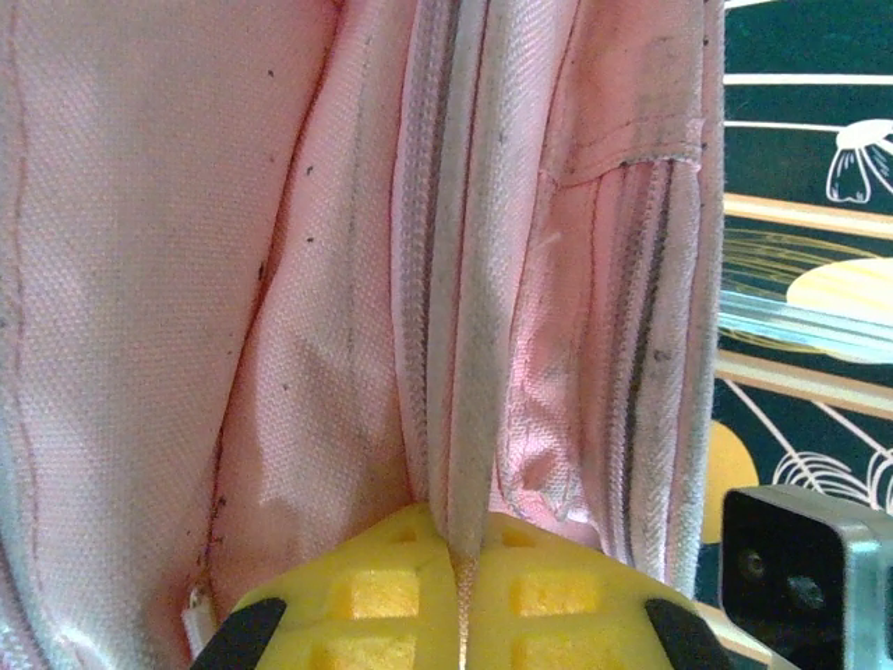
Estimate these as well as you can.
- Give the depth of the large soft pale pink backpack at [349, 261] relative to the camera.
- 8.6 centimetres
- sideways move needed to align with the large soft pale pink backpack at [349, 261]?
- 1.6 centimetres left
- The large soft pale pink backpack at [349, 261] - up or down from the gripper's centerline in the wrist image?
- up
